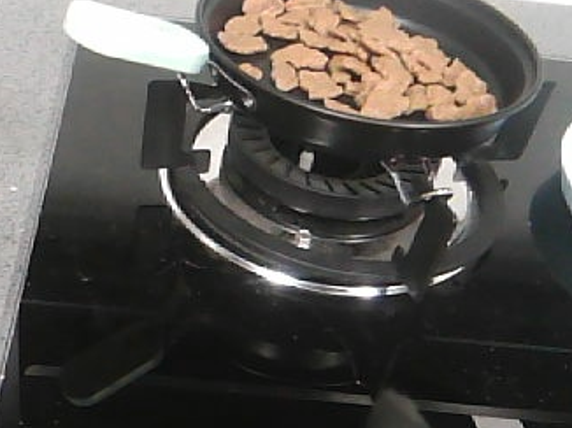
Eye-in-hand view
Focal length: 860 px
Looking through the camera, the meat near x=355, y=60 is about 42.5 cm away.
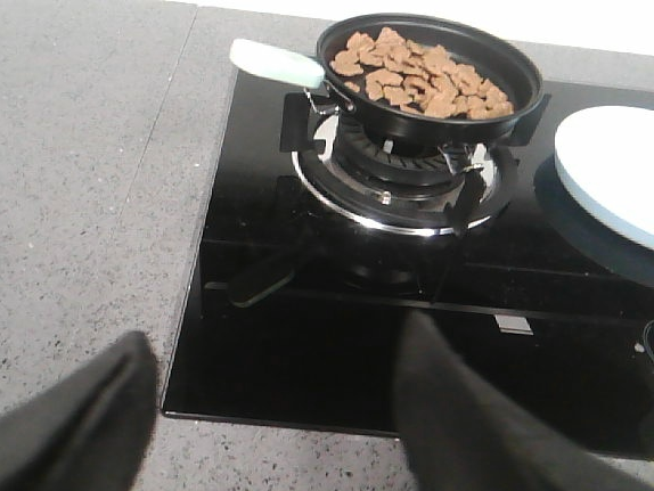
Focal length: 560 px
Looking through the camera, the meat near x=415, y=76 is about 42.5 cm away.
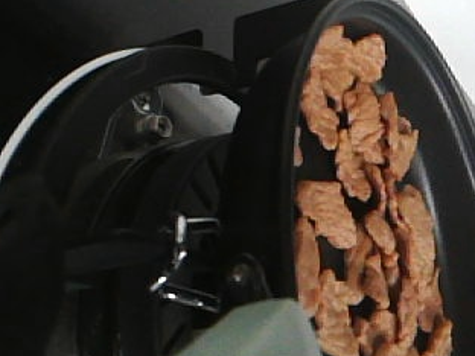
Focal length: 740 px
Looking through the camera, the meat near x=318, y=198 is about 20.9 cm away.
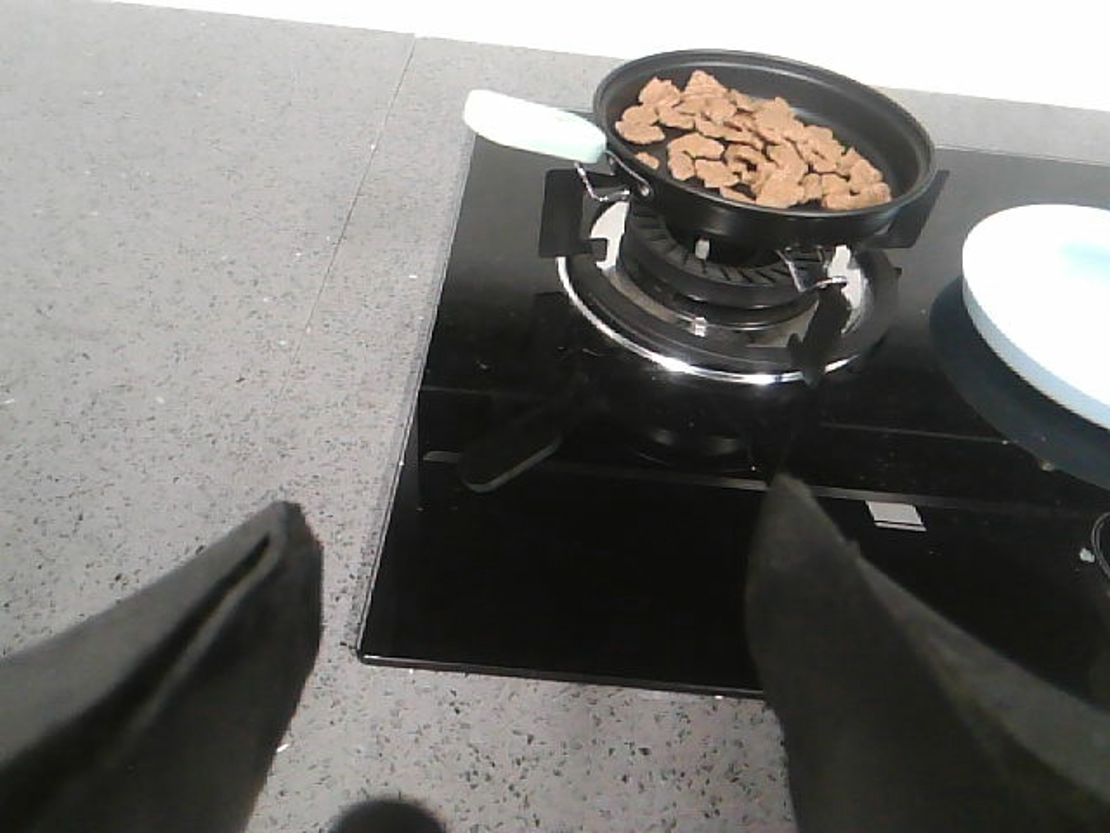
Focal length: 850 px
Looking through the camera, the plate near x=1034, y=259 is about 48.8 cm away.
